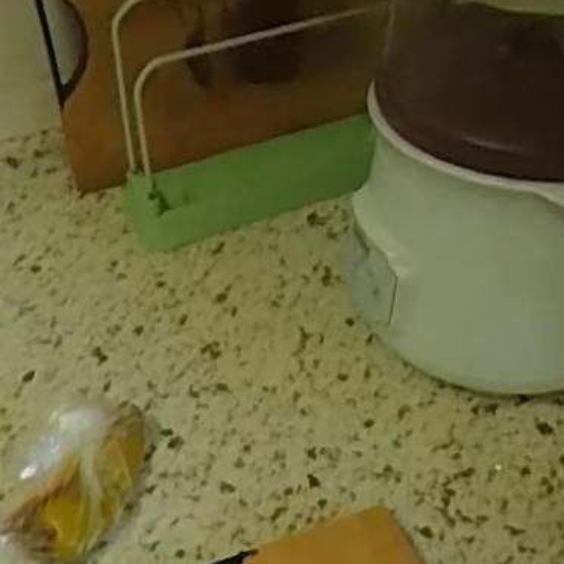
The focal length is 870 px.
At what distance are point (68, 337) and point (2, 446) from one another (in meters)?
0.112

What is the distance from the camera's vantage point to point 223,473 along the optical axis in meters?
0.575

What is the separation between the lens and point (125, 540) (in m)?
0.534

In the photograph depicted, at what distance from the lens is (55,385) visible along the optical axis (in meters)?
0.632

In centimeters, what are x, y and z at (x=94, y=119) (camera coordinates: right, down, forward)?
(-17.5, -15.2, 80.1)

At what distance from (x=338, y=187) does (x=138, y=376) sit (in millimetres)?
273

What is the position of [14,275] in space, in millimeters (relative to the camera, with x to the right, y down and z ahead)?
(-230, -6, 730)

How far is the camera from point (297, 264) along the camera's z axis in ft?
2.438

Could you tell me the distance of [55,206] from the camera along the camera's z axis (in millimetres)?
811

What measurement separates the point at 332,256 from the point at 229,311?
0.357 feet

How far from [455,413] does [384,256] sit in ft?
0.415

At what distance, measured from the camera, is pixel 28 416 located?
61.3cm

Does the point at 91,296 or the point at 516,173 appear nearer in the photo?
the point at 516,173

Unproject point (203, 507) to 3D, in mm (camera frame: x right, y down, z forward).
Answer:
(-50, 144, 553)

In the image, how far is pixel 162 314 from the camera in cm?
69.2

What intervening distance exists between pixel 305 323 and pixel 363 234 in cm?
12.0

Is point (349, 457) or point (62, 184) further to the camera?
point (62, 184)

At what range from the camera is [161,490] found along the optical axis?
56.3 cm

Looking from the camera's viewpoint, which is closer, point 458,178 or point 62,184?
point 458,178

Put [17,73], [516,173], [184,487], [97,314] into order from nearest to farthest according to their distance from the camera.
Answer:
[516,173]
[184,487]
[97,314]
[17,73]

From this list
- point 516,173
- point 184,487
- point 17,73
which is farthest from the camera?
point 17,73

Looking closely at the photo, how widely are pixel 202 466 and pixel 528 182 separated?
0.274 metres

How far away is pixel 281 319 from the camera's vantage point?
68.8 cm
